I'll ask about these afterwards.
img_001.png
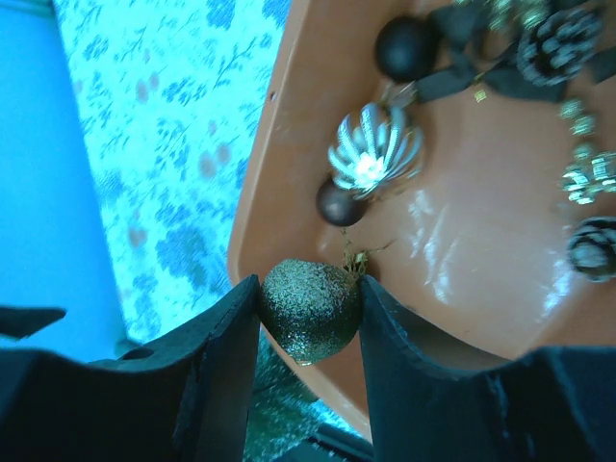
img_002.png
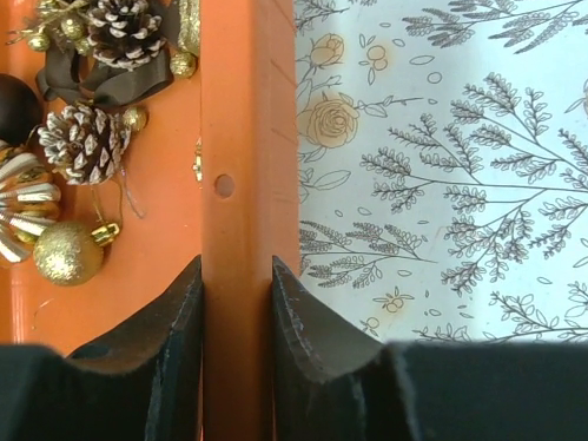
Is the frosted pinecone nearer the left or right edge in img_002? Left
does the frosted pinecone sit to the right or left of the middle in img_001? Right
